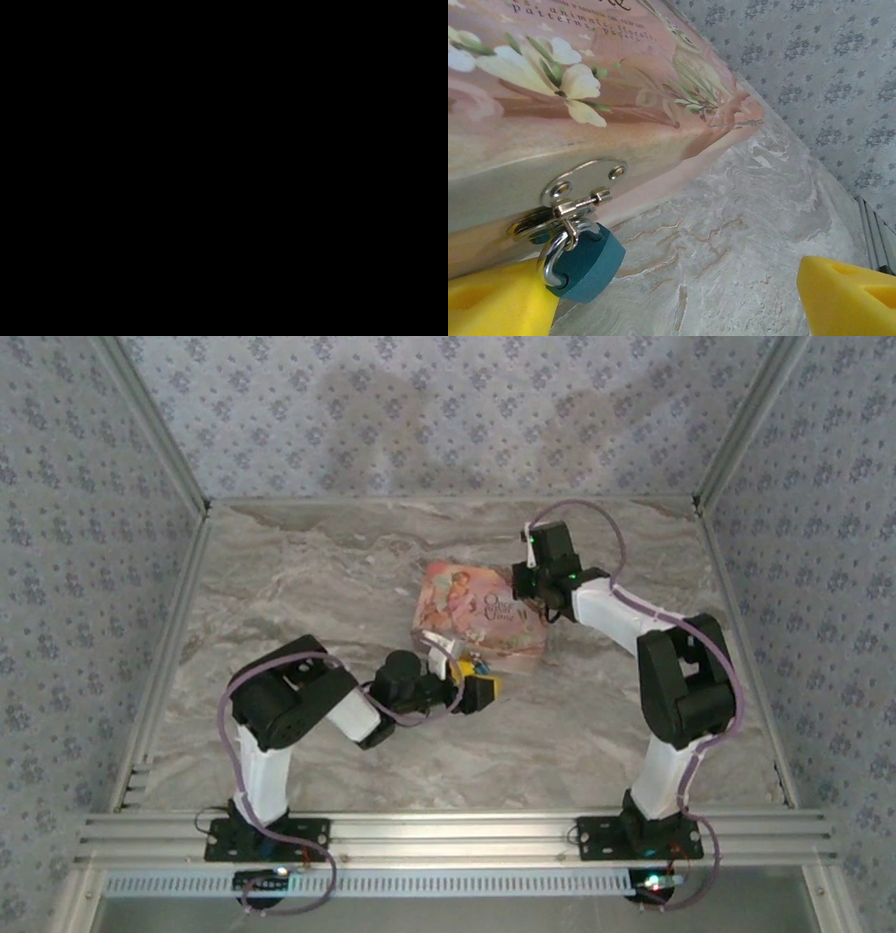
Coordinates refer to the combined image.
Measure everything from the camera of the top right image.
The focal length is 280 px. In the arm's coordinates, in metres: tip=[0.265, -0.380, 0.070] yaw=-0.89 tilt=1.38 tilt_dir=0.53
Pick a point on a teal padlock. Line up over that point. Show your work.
Teal padlock: pixel (585, 266)
Going straight down, the gripper lands at: (600, 318)
Gap right in the image ≈ -0.028 m
Gap up in the image ≈ -0.007 m (measured in the arm's xy plane; from this camera angle, the point appears above the landing spot)
Image right, in the arm's axes = (cos(yaw), sin(yaw)) = (cos(-0.89), sin(-0.89)) = (0.629, -0.777)
Image up, in the arm's axes = (-sin(yaw), cos(yaw)) = (0.777, 0.629)
Move = gap right × image right + gap up × image up = -0.028 × (0.629, -0.777) + (-0.007) × (0.777, 0.629) = (-0.023, 0.017) m
Target = tip + move = (0.265, -0.380) + (-0.023, 0.017) = (0.242, -0.363) m
Distance to move = √((-0.023)² + 0.017²) = 0.029 m
Lined up already (within 0.02 m)? 0.029 ≥ 0.02, so no
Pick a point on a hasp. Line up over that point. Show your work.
Hasp: pixel (575, 199)
Going straight down, the gripper lands at: (600, 318)
Gap right in the image ≈ -0.042 m
Gap up in the image ≈ 0.001 m
Image right, in the arm's axes = (cos(yaw), sin(yaw)) = (cos(-0.89), sin(-0.89)) = (0.629, -0.777)
Image up, in the arm's axes = (-sin(yaw), cos(yaw)) = (0.777, 0.629)
Move = gap right × image right + gap up × image up = -0.042 × (0.629, -0.777) + 0.001 × (0.777, 0.629) = (-0.026, 0.033) m
Target = tip + move = (0.265, -0.380) + (-0.026, 0.033) = (0.239, -0.347) m
Distance to move = √((-0.026)² + 0.033²) = 0.042 m
Lined up already (within 0.02 m)? 0.042 ≥ 0.02, so no
